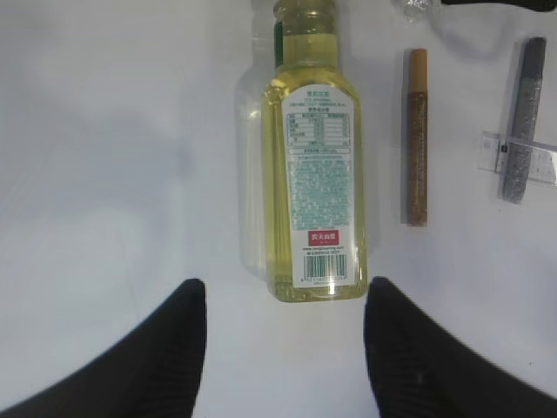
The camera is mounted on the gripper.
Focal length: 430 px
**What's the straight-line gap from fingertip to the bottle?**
13.5 centimeters.

